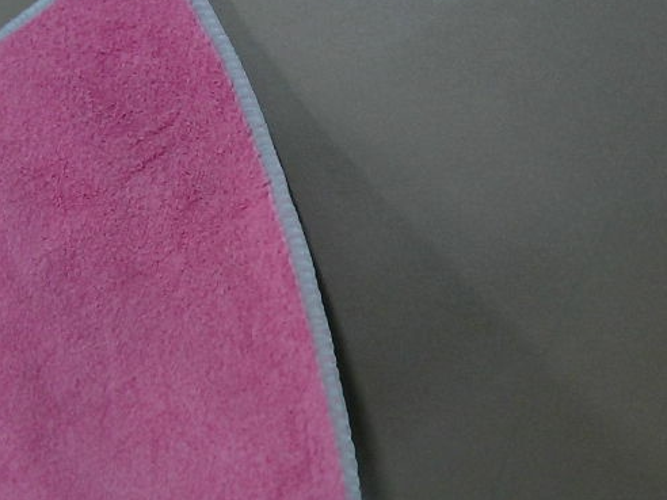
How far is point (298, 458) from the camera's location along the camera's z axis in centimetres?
19.5

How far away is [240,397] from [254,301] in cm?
3.1

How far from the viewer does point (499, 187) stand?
206 mm

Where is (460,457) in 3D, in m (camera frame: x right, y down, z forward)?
(0.040, 0.066, 0.205)

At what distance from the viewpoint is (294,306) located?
0.665ft

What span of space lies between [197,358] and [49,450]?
0.234 feet

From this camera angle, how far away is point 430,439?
20.7cm

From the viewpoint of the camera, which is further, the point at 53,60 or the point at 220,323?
the point at 53,60

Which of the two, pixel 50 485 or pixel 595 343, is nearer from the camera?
pixel 595 343

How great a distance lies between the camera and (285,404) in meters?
0.199

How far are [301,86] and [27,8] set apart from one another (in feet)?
0.421

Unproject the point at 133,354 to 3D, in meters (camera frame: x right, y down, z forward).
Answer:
(-0.070, 0.037, 0.218)

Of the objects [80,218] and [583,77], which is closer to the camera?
[583,77]

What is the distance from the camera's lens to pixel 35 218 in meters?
0.233

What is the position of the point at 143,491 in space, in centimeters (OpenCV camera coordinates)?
(-6.5, 8.3, 21.6)

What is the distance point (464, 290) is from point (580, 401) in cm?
4.8

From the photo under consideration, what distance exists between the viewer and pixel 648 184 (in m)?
0.196

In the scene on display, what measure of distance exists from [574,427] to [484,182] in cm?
8.1

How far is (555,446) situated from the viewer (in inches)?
7.82

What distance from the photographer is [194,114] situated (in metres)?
0.222
